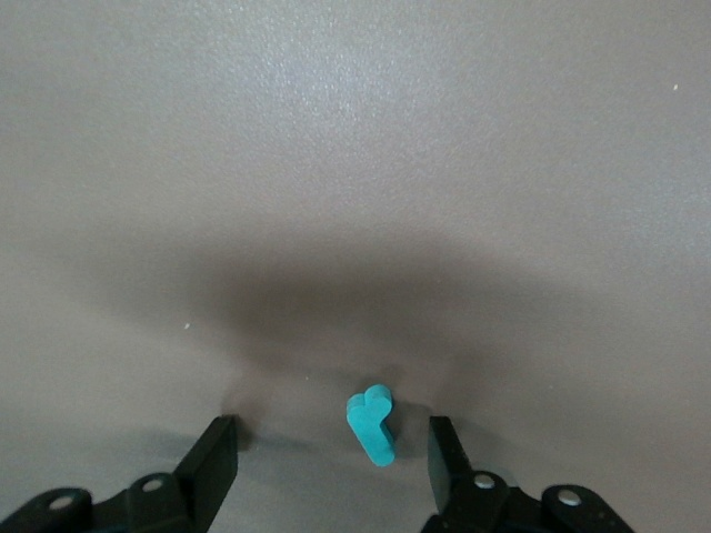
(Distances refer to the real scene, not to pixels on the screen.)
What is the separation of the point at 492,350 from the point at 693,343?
73mm

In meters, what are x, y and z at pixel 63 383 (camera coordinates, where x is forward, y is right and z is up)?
(0.147, -0.102, -0.039)

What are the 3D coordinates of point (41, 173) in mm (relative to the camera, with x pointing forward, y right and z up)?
(132, -98, 30)

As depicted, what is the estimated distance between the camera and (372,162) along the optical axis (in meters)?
0.135

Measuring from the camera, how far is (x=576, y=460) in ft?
0.529

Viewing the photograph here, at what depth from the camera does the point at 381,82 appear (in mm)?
130

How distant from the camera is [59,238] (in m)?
0.136

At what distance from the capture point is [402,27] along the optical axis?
0.417 ft

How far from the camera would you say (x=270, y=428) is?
154 mm

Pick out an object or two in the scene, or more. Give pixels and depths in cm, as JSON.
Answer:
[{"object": "brown table", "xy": [356, 166], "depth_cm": 13.5}]

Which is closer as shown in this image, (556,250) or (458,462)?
(458,462)

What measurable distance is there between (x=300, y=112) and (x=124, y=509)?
0.386ft

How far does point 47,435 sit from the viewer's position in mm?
151

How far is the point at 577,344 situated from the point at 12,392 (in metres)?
0.197

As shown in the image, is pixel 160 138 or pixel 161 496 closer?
pixel 161 496

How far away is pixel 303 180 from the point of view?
13.6 centimetres

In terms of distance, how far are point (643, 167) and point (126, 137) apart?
0.164 m
